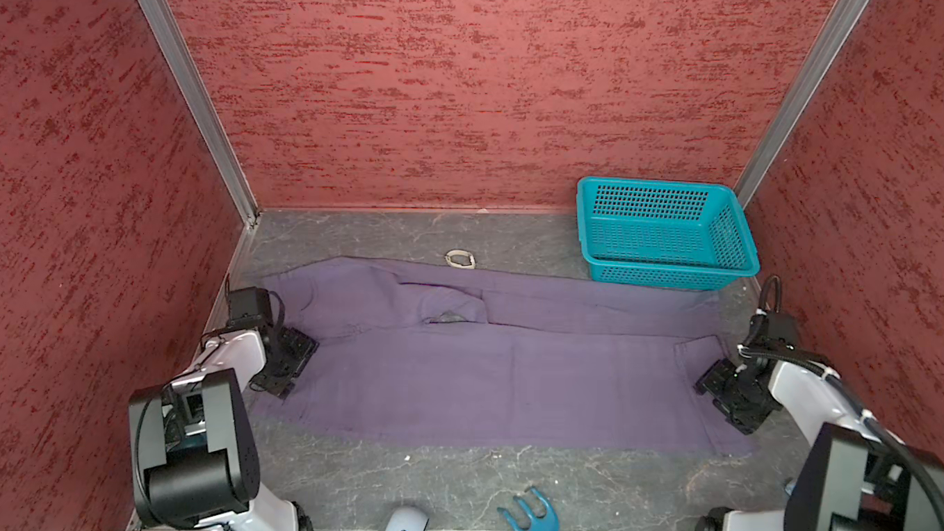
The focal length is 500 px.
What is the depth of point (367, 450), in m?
0.87
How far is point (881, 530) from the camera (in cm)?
43.1
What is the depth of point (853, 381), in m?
0.89
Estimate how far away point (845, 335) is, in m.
0.90
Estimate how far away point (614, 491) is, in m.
0.83
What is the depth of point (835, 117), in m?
0.94
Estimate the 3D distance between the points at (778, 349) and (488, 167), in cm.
71.4
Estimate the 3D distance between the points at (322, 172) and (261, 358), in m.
0.62
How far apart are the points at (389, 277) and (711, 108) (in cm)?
76.2
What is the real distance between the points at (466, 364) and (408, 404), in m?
0.15
